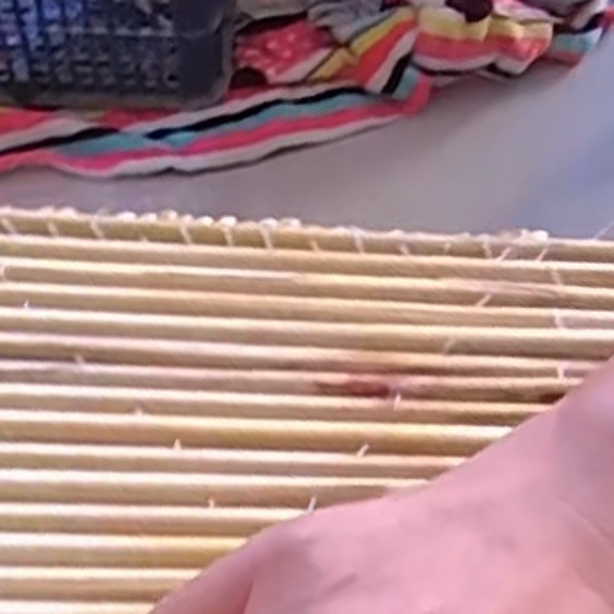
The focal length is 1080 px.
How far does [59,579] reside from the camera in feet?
1.018

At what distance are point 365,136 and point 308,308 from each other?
2.085 ft

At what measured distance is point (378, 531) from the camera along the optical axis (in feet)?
0.753

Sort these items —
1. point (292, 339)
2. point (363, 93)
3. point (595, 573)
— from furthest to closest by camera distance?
1. point (363, 93)
2. point (292, 339)
3. point (595, 573)

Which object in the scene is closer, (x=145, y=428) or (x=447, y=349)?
(x=145, y=428)

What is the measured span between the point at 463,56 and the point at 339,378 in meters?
0.663

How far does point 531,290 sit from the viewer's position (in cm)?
39.6

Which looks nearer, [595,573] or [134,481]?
[595,573]

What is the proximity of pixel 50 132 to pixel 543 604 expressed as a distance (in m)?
0.801

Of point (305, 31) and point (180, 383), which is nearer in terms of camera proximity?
point (180, 383)

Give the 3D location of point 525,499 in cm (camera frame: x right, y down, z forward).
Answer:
(4.6, 4.1, 24.0)

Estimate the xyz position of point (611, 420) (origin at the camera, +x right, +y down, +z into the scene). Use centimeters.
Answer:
(6.6, 2.5, 24.8)

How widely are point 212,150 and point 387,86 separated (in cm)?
16.7

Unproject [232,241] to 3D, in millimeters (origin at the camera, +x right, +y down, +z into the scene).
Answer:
(-26, -23, 377)

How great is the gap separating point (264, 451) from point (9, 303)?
95 millimetres

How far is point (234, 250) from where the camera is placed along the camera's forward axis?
1.230 ft

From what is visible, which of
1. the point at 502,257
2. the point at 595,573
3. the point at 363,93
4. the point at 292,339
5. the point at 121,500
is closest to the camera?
the point at 595,573

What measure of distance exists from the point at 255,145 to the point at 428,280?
0.601 metres

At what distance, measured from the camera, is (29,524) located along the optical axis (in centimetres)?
31.5

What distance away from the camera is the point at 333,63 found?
3.225 ft

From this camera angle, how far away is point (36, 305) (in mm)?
347

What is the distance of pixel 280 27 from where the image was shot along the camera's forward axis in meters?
1.022

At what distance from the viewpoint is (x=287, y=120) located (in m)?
0.971
